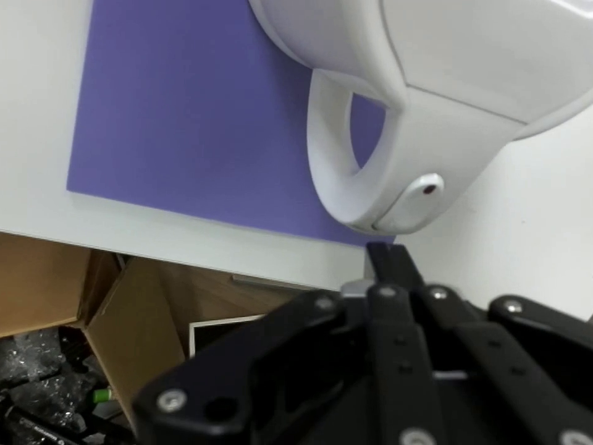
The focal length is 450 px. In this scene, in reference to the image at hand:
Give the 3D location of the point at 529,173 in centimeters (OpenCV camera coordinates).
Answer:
(20.5, -4.3, 39.4)

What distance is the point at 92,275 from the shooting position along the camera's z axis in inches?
29.08

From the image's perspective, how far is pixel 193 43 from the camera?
0.287 meters

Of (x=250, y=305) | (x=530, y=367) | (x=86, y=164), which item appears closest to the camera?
(x=530, y=367)

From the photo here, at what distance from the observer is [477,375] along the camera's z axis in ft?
0.300

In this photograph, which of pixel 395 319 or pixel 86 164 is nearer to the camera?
pixel 395 319

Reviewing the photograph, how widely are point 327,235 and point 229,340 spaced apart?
27.5 centimetres

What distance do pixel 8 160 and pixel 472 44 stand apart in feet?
0.940

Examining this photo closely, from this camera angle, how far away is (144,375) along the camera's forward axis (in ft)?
2.678

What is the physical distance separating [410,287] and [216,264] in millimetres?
252

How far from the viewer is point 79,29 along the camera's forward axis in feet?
0.885

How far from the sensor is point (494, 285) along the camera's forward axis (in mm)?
447

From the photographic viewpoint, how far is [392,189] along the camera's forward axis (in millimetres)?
162

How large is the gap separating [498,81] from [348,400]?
4.35 inches

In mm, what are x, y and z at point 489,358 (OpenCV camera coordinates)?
(39, 28, 91)

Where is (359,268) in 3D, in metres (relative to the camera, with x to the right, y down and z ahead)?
(0.056, 0.041, 0.402)

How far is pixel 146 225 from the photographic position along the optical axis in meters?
0.338

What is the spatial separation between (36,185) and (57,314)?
1.331ft

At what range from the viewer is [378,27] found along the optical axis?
13.0 cm

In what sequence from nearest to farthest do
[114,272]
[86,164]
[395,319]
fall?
[395,319]
[86,164]
[114,272]

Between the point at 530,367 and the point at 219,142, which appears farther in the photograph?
the point at 219,142

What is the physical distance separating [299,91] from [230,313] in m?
1.061

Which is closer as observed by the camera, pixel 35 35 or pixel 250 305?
pixel 35 35
